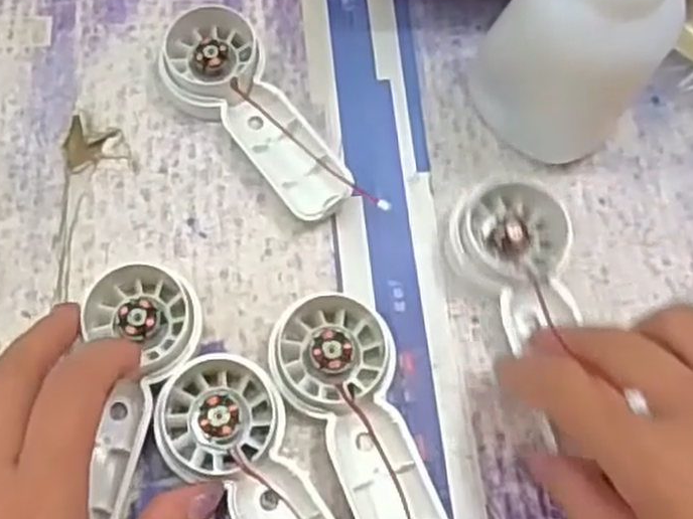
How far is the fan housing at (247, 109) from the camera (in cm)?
36.0
